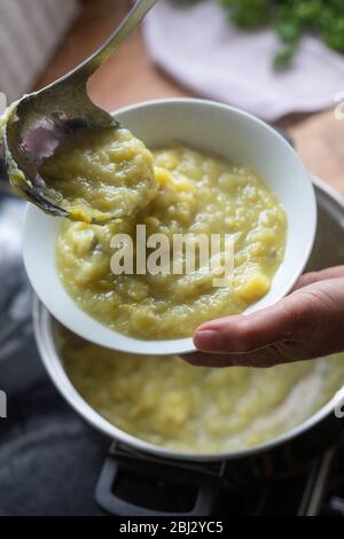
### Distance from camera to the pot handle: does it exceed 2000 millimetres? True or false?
False.

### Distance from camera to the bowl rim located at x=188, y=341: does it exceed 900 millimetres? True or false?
False.

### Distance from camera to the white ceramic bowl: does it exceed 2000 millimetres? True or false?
False.

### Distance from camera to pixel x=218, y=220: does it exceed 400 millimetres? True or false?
True.

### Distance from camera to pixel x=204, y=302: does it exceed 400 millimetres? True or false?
True.

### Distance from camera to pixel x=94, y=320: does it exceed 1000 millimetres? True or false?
False.

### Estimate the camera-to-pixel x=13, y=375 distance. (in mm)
878 millimetres.

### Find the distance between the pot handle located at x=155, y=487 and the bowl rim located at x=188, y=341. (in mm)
145 millimetres.

